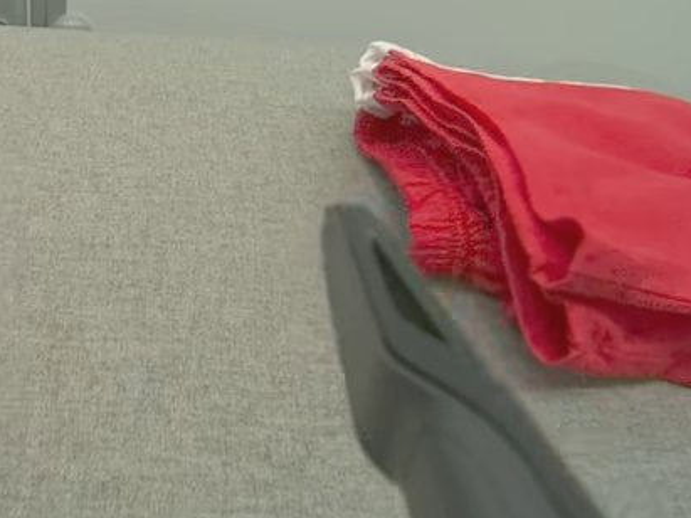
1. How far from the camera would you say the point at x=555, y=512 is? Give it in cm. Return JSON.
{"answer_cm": 7.4}
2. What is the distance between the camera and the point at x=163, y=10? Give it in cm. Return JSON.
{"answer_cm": 71.3}
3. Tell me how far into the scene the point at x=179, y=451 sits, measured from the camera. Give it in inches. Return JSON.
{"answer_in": 8.6}
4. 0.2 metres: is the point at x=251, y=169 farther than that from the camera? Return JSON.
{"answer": true}
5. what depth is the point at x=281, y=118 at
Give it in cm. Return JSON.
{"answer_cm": 36.5}
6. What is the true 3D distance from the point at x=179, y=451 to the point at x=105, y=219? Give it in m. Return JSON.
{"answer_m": 0.096}
